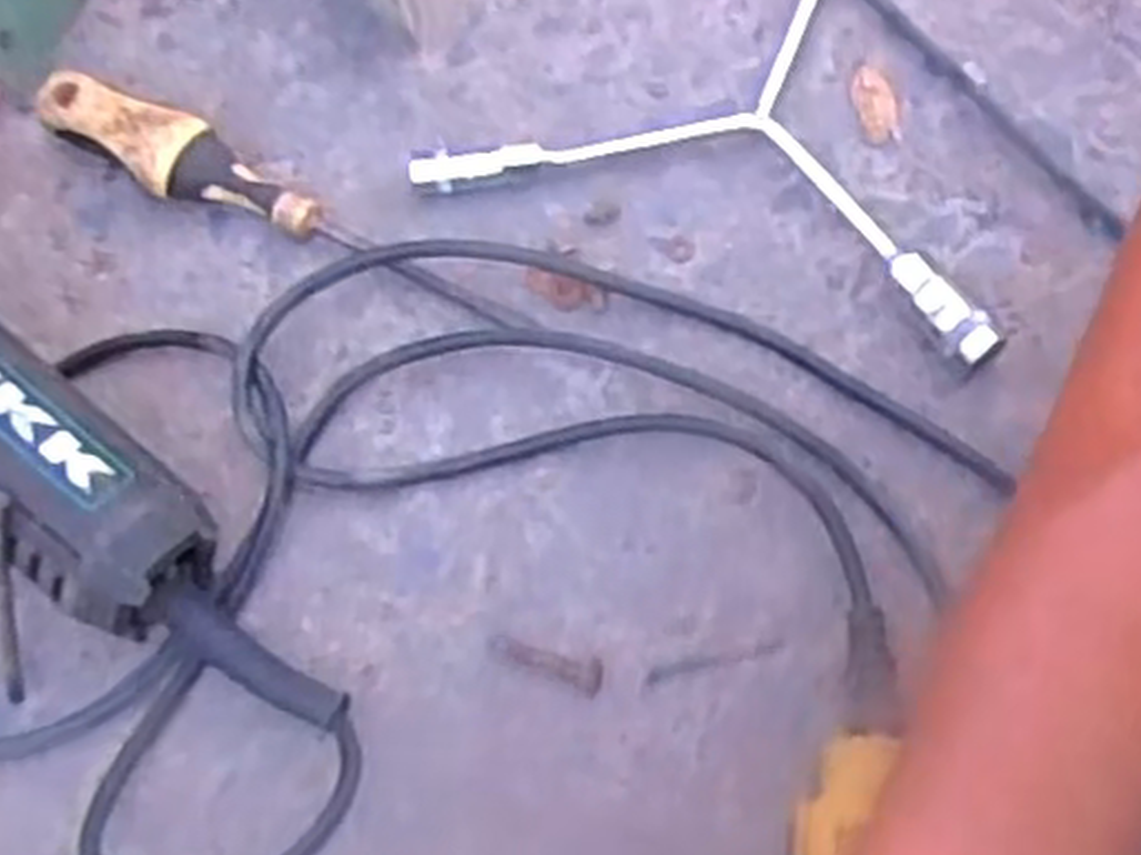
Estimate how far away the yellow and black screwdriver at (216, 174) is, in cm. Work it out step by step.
Opposite edges: (68, 140), (516, 312)
Physical size parallel to the image plane ≈ 18.1 cm
Apparent size = sqrt((516 - 68)^2 + (312 - 140)^2) = 480 px
Focal length ≈ 1460 px
Distance = focal length * physical size / apparent size = 1460 * 18.1 / 480 = 55.1 cm
